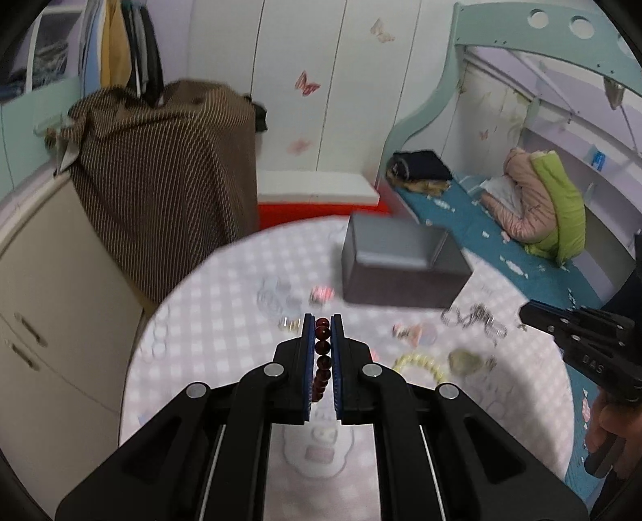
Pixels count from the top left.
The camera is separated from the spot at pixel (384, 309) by 11.2 in.
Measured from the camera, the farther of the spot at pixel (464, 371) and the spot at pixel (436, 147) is the spot at pixel (436, 147).
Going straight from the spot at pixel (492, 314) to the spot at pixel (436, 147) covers 55.0 in.
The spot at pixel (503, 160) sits 56.0 in from the camera.
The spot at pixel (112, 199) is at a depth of 20.0 in.
